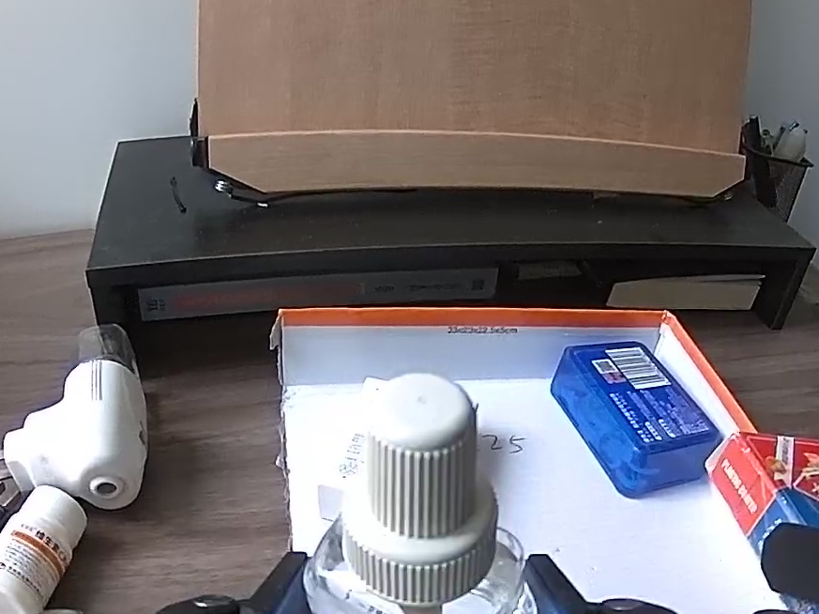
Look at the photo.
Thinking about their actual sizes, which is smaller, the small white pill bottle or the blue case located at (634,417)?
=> small white pill bottle
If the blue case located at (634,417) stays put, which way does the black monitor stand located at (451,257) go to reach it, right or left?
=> right
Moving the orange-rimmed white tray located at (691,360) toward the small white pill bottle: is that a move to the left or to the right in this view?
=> left
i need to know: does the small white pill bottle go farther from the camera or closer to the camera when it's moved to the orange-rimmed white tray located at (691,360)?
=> farther
